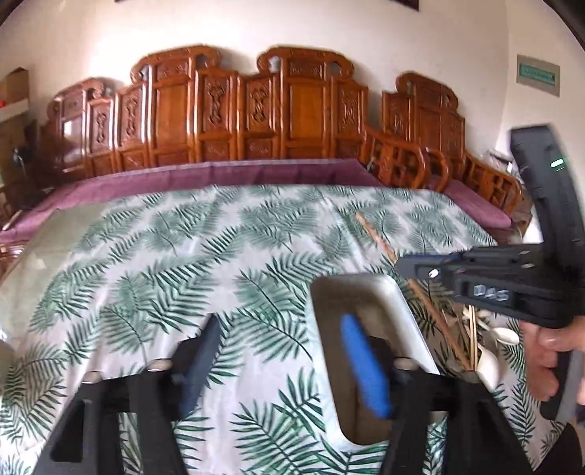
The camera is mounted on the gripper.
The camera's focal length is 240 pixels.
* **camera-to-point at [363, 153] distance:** 123.4 cm
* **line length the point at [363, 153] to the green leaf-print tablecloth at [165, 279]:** 119.2 cm
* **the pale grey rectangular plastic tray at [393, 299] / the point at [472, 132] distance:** 182.2 cm
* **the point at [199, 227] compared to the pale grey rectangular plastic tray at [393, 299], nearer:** The pale grey rectangular plastic tray at [393, 299]
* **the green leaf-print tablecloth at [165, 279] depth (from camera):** 33.8 cm
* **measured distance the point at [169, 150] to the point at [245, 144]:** 40.5 cm
